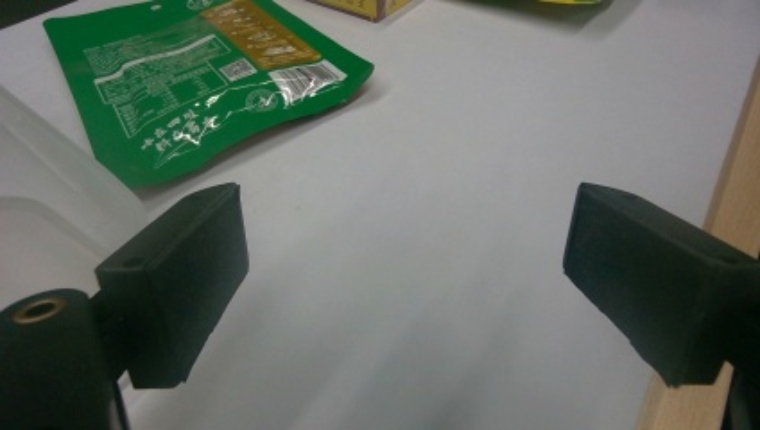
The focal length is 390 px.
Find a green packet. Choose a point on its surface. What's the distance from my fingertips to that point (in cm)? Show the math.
Where the fingertips would meet: at (397, 198), depth ≈ 10.8 cm
Green packet: at (190, 72), depth ≈ 24.7 cm
Forward = object depth - fingertip depth = 24.7 - 10.8 = 13.9 cm
Right of the fingertips ≈ -12.6 cm
Down from the fingertips ≈ -8.7 cm
Distance = sqrt(forward^2 + right^2 + down^2) = sqrt(13.9^2 + (-12.6)^2 + (-8.7)^2) = 20.7 cm
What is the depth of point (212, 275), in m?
0.084
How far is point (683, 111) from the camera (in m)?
0.218
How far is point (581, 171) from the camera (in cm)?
19.3
